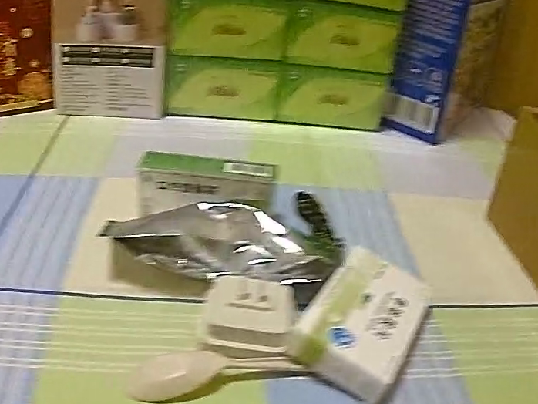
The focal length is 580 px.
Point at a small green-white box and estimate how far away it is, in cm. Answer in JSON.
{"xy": [206, 179], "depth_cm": 47.3}
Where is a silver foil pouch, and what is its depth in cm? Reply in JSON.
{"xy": [210, 244], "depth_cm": 43.2}
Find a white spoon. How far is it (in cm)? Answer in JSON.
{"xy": [183, 375], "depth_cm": 36.6}
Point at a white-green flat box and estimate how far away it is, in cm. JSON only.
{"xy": [362, 331], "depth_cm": 38.0}
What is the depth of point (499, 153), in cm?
70.2
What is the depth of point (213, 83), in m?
0.651
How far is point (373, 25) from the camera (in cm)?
60.3
